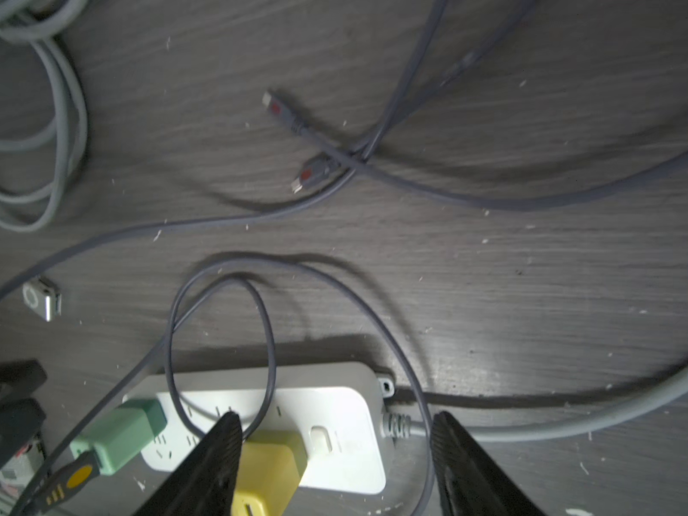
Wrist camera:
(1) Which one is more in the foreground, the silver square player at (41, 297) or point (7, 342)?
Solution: the silver square player at (41, 297)
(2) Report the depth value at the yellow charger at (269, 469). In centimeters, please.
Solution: 17.0 cm
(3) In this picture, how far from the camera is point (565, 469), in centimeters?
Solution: 17.0 cm
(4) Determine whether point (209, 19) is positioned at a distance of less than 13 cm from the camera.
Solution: no
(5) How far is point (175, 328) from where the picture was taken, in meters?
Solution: 0.240 m
